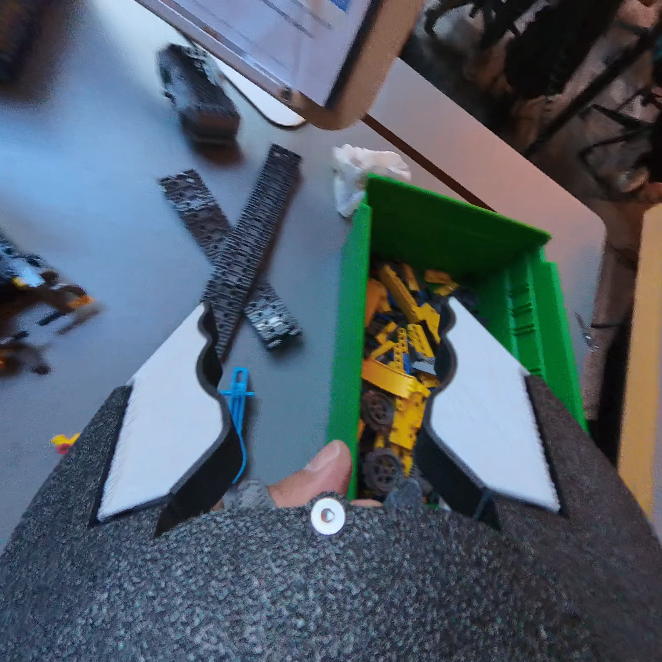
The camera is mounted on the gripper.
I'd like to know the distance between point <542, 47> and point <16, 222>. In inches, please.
81
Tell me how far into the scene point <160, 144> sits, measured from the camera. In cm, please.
32
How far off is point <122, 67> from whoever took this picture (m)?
0.33
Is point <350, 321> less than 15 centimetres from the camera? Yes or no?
No.
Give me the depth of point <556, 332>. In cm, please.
29
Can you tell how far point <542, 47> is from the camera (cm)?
136
